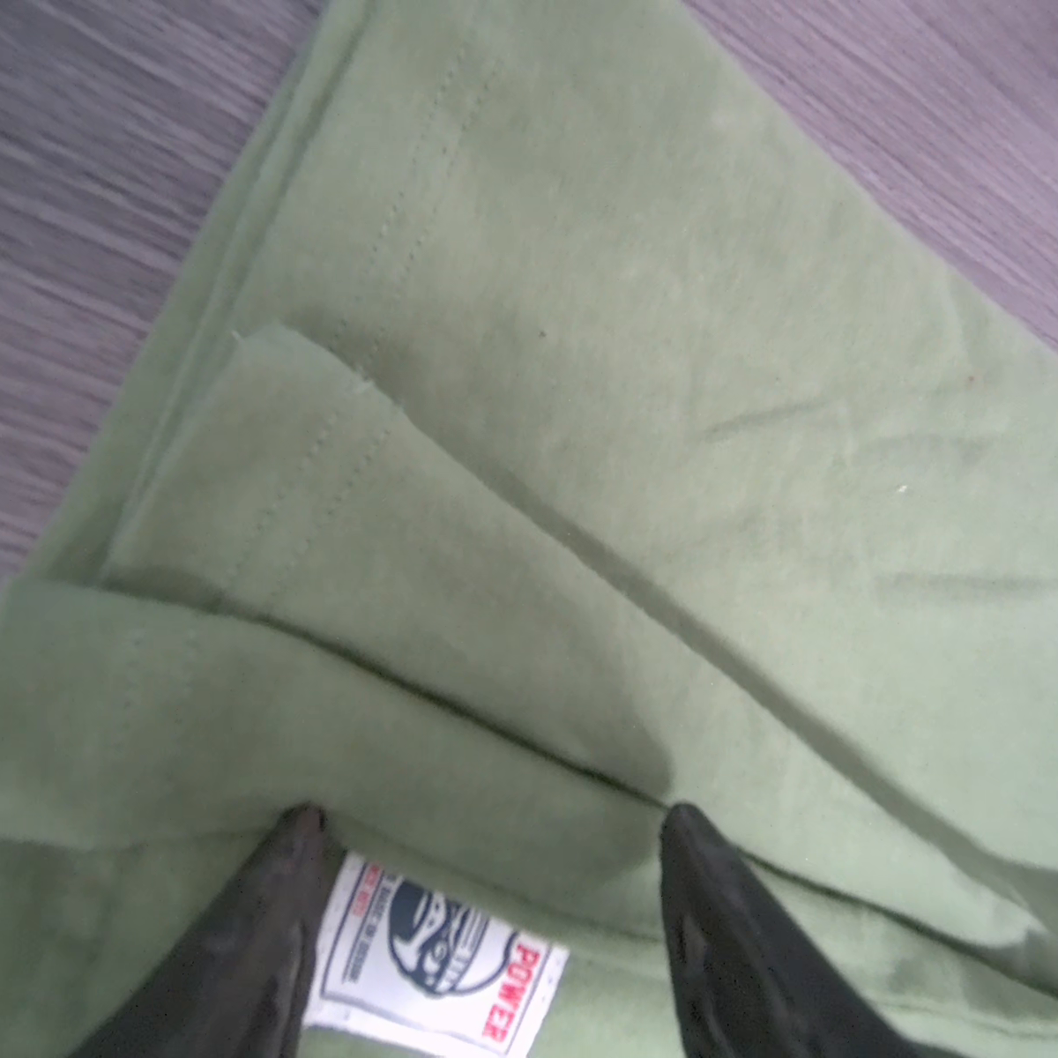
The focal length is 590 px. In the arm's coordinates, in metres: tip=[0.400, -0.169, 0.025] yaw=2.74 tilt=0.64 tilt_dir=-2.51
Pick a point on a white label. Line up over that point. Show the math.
White label: at (434, 971)
Spot straight below the gripper: (464, 840)
Offset right in the picture ≈ -0.004 m
Offset up in the picture ≈ -0.020 m
Picture right, in the arm's axes = (cos(yaw), sin(yaw)) = (cos(2.74), sin(2.74)) = (-0.920, 0.391)
Picture up, in the arm's axes = (-sin(yaw), cos(yaw)) = (-0.391, -0.920)
Move = offset right * picture right + offset up * picture up = -0.004 * (-0.920, 0.391) + (-0.020) * (-0.391, -0.920) = (0.011, 0.017) m
Target = tip + move = (0.400, -0.169) + (0.011, 0.017) = (0.411, -0.152) m
Length of the move = sqrt(0.011^2 + 0.017^2) = 0.02025 m
Lined up before moving (within 0.02 m)? 0.02025 >= 0.02, so no
